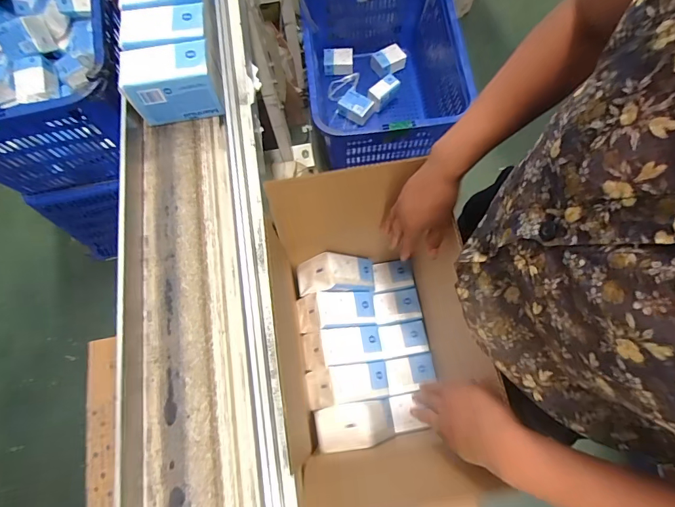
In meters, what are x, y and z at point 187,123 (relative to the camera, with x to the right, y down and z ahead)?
(-0.229, -0.198, 0.612)

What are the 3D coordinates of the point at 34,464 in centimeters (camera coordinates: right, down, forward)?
(-102.3, 71.2, 134.8)

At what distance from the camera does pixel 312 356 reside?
0.71 meters

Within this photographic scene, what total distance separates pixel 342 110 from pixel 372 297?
1116 mm

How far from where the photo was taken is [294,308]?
780 mm

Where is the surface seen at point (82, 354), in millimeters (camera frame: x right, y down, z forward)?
(-892, 352, 1397)

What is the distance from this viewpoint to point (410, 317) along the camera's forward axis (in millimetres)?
788

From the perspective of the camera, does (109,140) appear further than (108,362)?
Yes

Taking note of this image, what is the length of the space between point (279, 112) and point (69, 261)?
1.03 m

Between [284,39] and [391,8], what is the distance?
0.59 m

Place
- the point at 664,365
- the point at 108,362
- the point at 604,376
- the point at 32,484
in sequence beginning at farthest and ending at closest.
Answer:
1. the point at 32,484
2. the point at 108,362
3. the point at 604,376
4. the point at 664,365

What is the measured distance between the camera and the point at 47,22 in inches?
44.52

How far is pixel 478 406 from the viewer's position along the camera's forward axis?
0.41 meters

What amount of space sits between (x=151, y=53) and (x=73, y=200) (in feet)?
2.84

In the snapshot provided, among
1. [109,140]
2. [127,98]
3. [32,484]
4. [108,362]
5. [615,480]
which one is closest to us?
[615,480]

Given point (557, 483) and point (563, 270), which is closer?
point (563, 270)

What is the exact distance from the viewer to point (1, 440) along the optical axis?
1.32 meters

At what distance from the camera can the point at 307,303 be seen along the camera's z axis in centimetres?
73.1

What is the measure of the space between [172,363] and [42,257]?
4.495 ft

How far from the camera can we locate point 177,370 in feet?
1.64

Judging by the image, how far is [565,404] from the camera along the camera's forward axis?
390mm

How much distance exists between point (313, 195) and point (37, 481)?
1.48 meters
